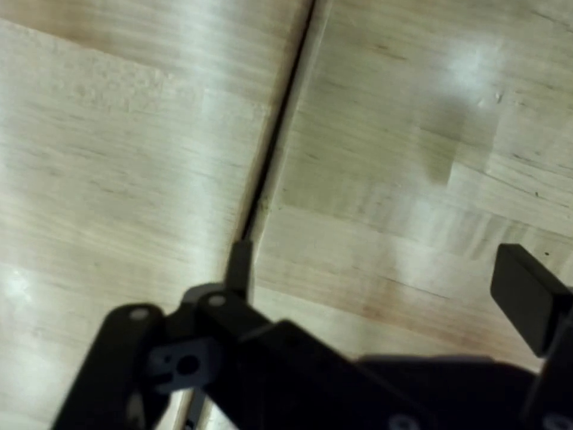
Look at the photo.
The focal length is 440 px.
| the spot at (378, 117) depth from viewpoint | 19.2 cm |
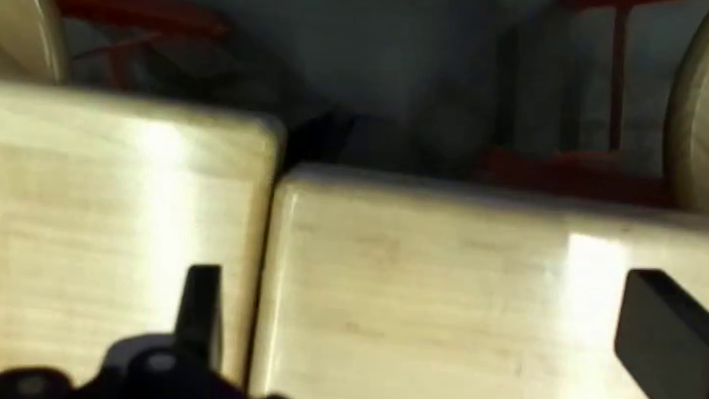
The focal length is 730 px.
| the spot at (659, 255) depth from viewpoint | 22.9 cm |
